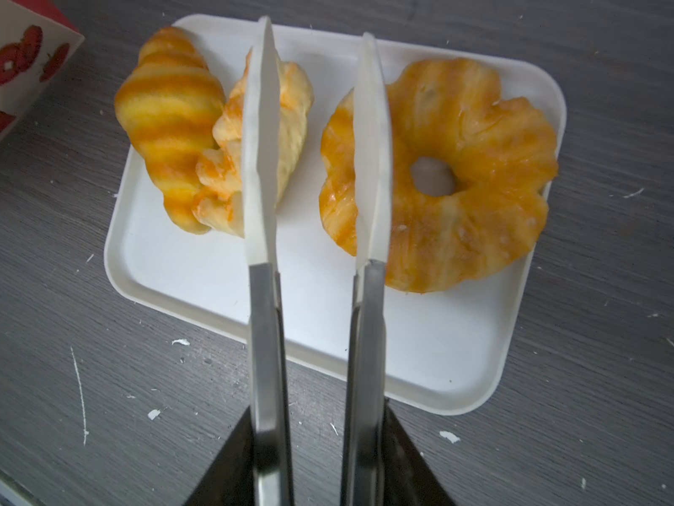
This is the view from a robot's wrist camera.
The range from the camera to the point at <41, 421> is twenty-four centimetres.
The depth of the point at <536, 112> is seventeen centimetres.
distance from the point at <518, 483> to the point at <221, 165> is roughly twenty-eight centimetres
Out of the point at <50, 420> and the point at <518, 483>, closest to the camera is the point at <518, 483>.
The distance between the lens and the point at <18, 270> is twenty-five centimetres.
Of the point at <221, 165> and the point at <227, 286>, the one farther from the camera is the point at <227, 286>.
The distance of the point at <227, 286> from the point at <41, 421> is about twenty-one centimetres.
